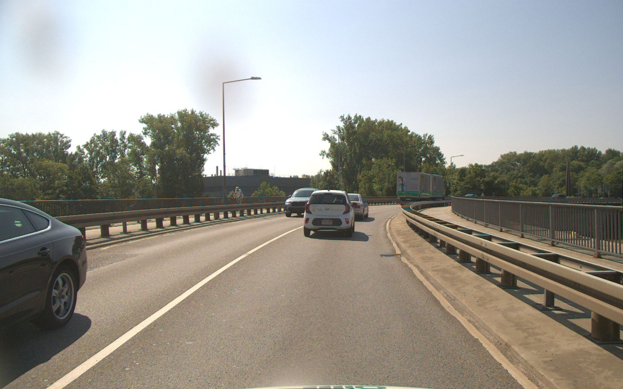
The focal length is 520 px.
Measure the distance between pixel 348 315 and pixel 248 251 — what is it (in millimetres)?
6251

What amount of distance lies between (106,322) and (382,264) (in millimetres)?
6003

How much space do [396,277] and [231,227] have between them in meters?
12.1

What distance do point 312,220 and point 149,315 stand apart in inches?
415

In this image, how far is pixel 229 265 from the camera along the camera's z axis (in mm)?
9958

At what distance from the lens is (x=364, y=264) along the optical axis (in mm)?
10477

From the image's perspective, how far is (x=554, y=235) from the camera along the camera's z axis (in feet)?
41.7

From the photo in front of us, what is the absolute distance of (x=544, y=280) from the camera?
5598 millimetres

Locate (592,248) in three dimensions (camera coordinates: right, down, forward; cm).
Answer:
(606, 120, 1152)

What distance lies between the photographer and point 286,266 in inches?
392

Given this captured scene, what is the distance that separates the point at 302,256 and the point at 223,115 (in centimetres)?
2550

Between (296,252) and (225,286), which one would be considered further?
(296,252)

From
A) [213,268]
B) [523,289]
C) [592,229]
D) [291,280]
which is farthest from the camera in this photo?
[592,229]

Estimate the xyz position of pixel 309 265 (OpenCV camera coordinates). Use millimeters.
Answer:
(-145, 1371, 10077)

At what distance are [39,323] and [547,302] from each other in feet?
18.9

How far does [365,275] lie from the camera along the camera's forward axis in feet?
29.9

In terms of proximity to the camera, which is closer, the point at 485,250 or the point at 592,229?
the point at 485,250

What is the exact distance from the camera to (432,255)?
1103 cm

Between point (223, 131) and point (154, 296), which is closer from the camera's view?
point (154, 296)

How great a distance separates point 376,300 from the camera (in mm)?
7082

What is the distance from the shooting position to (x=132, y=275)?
28.6ft

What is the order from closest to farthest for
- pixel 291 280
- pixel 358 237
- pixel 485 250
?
pixel 485 250 → pixel 291 280 → pixel 358 237

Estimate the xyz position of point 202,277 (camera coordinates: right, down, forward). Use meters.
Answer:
(-1.87, 1.34, 8.59)
